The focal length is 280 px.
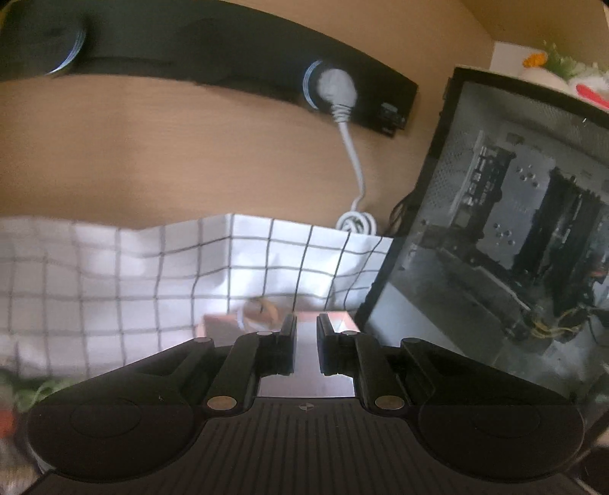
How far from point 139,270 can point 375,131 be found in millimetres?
320

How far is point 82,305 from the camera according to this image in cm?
23.3

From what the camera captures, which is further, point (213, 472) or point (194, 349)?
point (194, 349)

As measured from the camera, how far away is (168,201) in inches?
10.53

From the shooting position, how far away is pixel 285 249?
0.34m

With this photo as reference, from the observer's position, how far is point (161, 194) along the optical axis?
0.857ft

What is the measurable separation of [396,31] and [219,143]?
0.852ft

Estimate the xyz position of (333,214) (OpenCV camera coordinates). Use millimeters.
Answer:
(35, -49, 359)

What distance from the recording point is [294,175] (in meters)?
0.32

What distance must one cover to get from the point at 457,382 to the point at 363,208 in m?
0.32

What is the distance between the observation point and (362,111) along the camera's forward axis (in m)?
0.30

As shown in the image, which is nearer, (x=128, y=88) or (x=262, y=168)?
(x=128, y=88)

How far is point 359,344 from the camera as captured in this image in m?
0.09

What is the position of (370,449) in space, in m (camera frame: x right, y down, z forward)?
(0.013, 0.039, 0.045)

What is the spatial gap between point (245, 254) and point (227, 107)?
0.16 m

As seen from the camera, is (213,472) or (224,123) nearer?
(213,472)

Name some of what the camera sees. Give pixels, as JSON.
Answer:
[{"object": "small tan ring", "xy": [263, 310]}]

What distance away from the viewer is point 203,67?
0.20m
